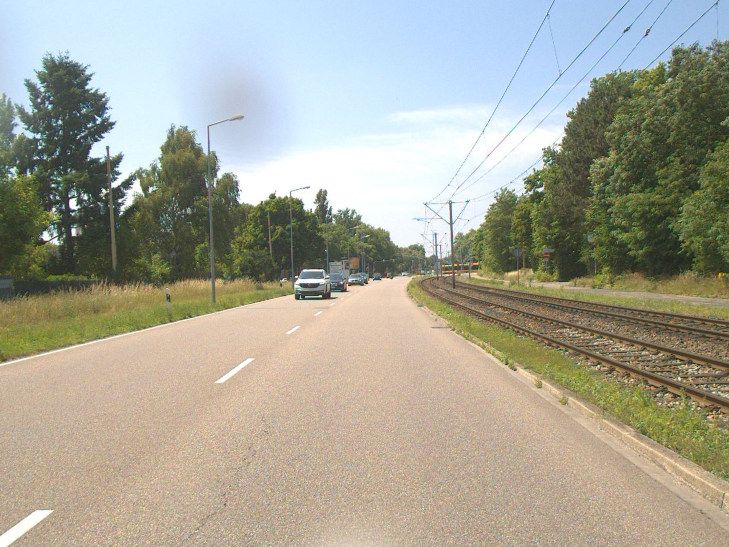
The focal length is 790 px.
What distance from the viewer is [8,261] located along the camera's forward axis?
3994 cm

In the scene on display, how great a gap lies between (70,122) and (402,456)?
5583 centimetres

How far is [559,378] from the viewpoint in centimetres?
1024

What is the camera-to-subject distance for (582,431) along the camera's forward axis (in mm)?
7588

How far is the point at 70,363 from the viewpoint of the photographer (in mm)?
13796

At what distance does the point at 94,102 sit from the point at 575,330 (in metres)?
50.2

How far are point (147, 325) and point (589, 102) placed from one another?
50939 millimetres

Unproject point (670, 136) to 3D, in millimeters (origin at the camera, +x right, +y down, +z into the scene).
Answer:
(17631, -7477, 44985)

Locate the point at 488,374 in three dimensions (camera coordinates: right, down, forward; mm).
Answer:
(1845, 1429, 11691)

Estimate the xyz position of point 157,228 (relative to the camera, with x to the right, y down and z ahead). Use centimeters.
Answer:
(-1844, -381, 7077)

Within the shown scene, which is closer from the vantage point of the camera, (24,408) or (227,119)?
(24,408)

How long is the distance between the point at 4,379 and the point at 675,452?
9.45m

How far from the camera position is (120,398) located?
9600mm

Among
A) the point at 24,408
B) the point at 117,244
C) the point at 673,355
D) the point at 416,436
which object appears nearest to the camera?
the point at 416,436

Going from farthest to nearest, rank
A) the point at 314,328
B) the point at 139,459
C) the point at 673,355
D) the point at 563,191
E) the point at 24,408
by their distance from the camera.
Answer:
1. the point at 563,191
2. the point at 314,328
3. the point at 673,355
4. the point at 24,408
5. the point at 139,459

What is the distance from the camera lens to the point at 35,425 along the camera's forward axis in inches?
315

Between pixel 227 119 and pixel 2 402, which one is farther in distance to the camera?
pixel 227 119

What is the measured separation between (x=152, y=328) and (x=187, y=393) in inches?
537

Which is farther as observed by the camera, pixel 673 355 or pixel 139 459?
pixel 673 355

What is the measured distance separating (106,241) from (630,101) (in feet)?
123

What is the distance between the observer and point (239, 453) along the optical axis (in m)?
6.55

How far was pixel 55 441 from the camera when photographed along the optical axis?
7265 millimetres

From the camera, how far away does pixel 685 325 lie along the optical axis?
18316 millimetres
